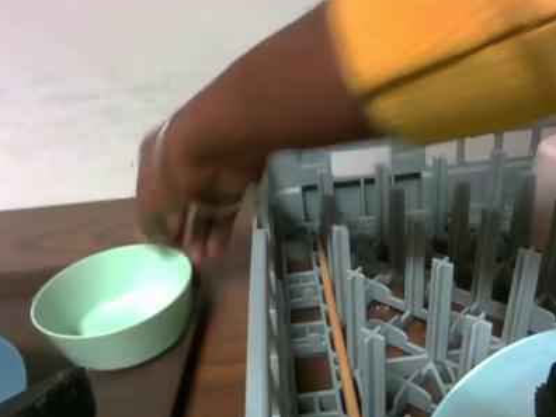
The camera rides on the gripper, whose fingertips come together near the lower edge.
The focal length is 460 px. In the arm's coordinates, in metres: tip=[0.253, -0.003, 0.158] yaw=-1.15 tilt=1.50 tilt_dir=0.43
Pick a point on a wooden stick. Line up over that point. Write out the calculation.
Wooden stick: pixel (341, 358)
Going straight down, the gripper lands: below the picture
Offset right in the picture ≈ 0.004 m
Offset up in the picture ≈ 0.167 m
Picture right, in the arm's axes = (cos(yaw), sin(yaw)) = (cos(-1.15), sin(-1.15)) = (0.408, -0.913)
Picture up, in the arm's axes = (-sin(yaw), cos(yaw)) = (0.913, 0.408)
Move = offset right × picture right + offset up × picture up = 0.004 × (0.408, -0.913) + 0.167 × (0.913, 0.408) = (0.154, 0.064) m
Goal = tip + move = (0.253, -0.003) + (0.154, 0.064) = (0.407, 0.061) m
Distance to move = √(0.154² + 0.064²) = 0.167 m
Lined up to begin with (within 0.02 m)? 0.167 ≥ 0.02, so no
